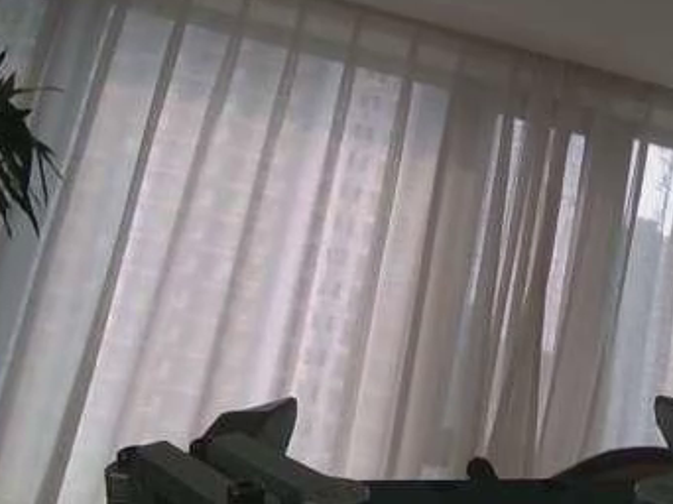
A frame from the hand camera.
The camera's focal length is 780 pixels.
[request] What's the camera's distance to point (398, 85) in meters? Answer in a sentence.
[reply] From the look of it, point (398, 85) is 2.62m from the camera.
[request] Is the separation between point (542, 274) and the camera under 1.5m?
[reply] No.
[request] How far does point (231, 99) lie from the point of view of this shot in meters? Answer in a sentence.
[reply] From the look of it, point (231, 99) is 2.57m from the camera.
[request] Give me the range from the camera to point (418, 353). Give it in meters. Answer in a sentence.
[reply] Point (418, 353) has a depth from the camera of 2.48m.
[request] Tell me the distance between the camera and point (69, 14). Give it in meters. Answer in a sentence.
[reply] The depth of point (69, 14) is 2.58m.
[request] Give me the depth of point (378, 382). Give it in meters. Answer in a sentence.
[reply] The range from the camera to point (378, 382) is 2.46m.
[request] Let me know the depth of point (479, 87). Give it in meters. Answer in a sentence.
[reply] The z-distance from the camera to point (479, 87) is 2.65m.
